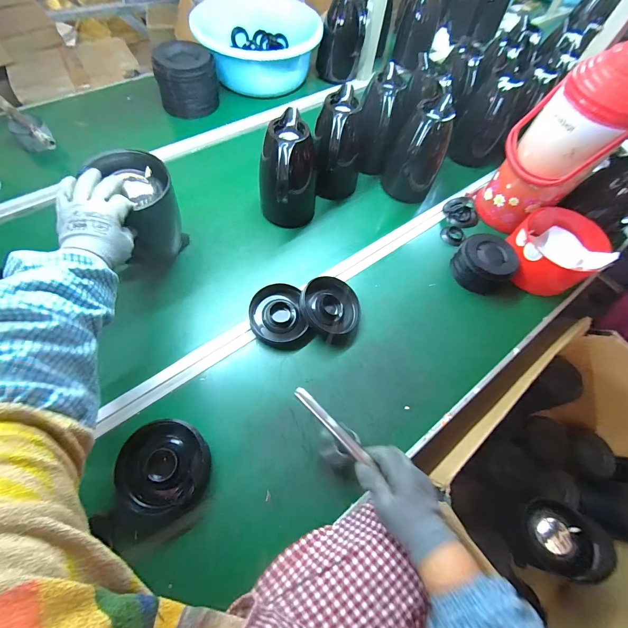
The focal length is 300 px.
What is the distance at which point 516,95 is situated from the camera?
755 millimetres

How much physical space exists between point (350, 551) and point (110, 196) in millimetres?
572

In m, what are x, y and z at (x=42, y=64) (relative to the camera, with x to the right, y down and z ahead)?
(-1.081, -0.994, 1.198)

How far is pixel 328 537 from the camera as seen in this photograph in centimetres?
41.5

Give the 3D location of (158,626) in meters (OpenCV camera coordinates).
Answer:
(-0.106, 0.212, 0.204)

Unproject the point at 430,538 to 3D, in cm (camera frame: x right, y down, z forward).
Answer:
(13.7, 26.6, 35.6)

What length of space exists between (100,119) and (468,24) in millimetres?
1347

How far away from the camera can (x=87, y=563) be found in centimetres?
19.6

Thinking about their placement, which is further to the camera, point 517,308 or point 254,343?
point 517,308

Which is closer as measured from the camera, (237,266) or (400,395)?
(400,395)

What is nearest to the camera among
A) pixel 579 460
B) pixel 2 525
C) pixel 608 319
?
pixel 2 525

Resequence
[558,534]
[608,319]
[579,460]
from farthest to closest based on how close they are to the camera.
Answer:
[608,319] → [579,460] → [558,534]

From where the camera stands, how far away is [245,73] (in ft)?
2.959

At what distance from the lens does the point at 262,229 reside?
0.699 m

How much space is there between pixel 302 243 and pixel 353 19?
71.1 cm

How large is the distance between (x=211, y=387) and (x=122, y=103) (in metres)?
0.876

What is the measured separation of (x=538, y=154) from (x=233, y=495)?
2.811ft

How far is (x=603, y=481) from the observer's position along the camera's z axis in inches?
34.13

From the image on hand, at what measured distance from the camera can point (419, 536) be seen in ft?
1.175

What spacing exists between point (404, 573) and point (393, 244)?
602 mm

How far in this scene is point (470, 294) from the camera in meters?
0.661

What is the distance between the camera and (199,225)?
0.661 metres

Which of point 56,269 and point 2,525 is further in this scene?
point 56,269
